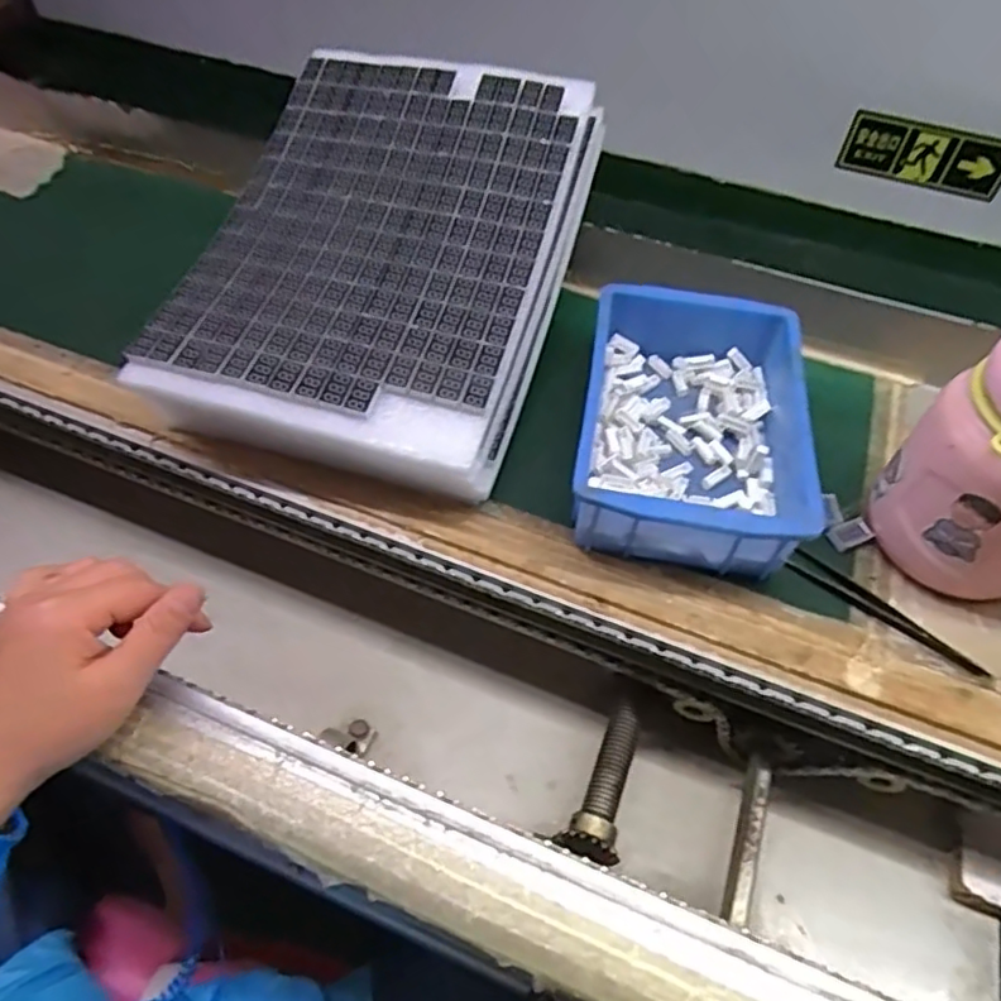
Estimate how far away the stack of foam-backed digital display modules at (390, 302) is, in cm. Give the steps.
Endpoints: (425, 58), (310, 460)
Physical span ~ 28.5 cm
Span in the image = sqrt((425 - 310)**2 + (460 - 58)**2) = 418 px
Focal length ~ 740 px
Depth = focal length * physical span / span in the image = 740 * 28.5 / 418 = 50.5 cm
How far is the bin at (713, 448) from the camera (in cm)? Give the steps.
Endpoints: (701, 293), (701, 569)
Physical span ~ 17.5 cm
Span in the image = 569 - 293 = 276 px
Depth = focal length * physical span / span in the image = 740 * 17.5 / 276 = 46.9 cm
